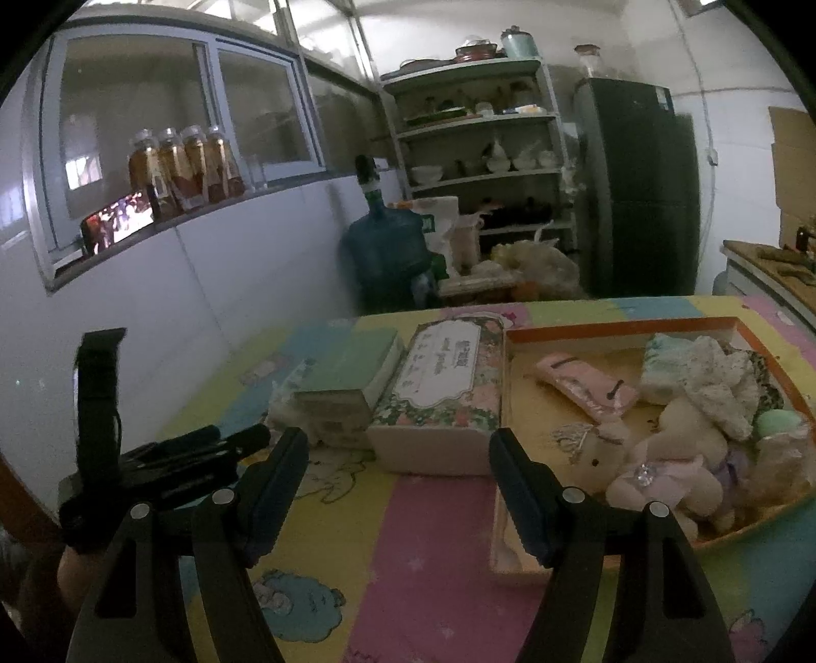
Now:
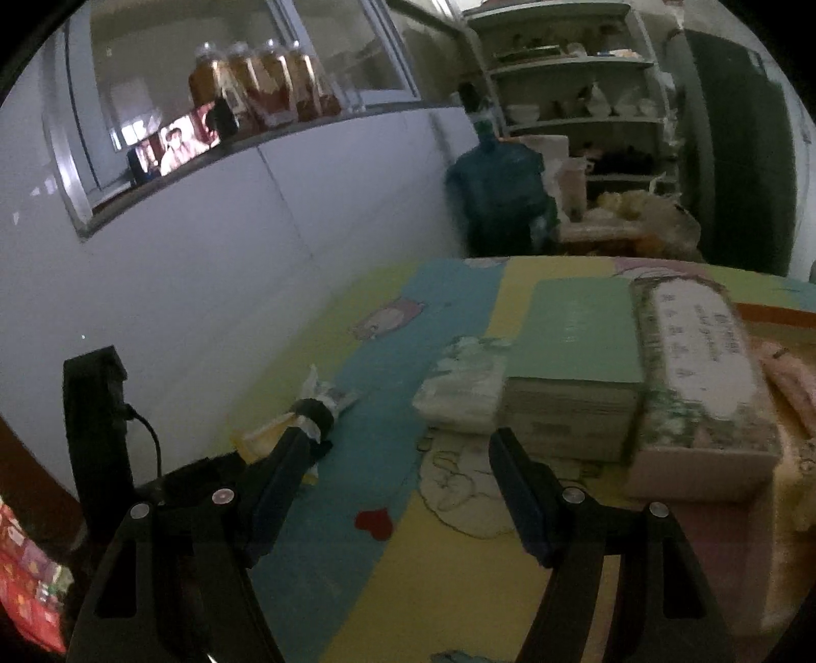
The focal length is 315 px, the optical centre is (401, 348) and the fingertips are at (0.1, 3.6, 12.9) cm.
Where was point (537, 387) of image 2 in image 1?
[313, 397]
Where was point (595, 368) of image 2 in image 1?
[341, 383]
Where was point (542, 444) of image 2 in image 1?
[332, 439]
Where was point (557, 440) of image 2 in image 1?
[340, 435]
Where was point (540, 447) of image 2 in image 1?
[331, 441]
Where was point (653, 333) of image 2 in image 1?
[404, 360]
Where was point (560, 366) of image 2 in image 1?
[323, 384]
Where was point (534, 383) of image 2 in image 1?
[310, 395]
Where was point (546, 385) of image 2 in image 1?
[317, 395]
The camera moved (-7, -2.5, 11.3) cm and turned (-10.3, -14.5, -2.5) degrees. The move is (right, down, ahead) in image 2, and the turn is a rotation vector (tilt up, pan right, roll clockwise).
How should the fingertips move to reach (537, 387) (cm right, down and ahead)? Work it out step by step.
Match in image 1: (313, 397)
Lens distortion: too large to triangulate
Depth ≈ 13.1 cm
Right of the camera ≈ 6.1 cm
Down from the camera ≈ 1.8 cm
Offset = (right, down, depth) - fingertips = (6.1, 1.8, 13.1) - (0.1, 3.6, 12.9) = (6.0, -1.8, 0.2) cm
Between the fingers? no
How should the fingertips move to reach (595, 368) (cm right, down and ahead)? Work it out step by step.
Match in image 1: (341, 383)
Lens distortion: too large to triangulate
Depth ≈ 11.7 cm
Right of the camera ≈ 8.4 cm
Down from the camera ≈ 0.9 cm
Offset = (right, down, depth) - fingertips = (8.4, 0.9, 11.7) - (0.1, 3.6, 12.9) = (8.3, -2.7, -1.2) cm
Between the fingers? no
